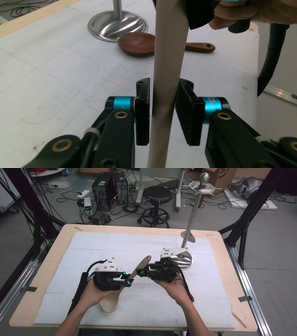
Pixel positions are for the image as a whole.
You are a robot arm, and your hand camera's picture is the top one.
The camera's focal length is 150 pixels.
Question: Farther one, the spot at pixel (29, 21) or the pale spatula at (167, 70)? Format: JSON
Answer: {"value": "spot at pixel (29, 21)"}

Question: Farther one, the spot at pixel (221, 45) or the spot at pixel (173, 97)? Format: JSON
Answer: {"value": "spot at pixel (221, 45)"}

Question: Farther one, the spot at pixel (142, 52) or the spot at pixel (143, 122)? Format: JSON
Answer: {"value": "spot at pixel (142, 52)"}

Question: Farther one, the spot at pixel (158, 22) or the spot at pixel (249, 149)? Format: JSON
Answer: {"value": "spot at pixel (158, 22)"}

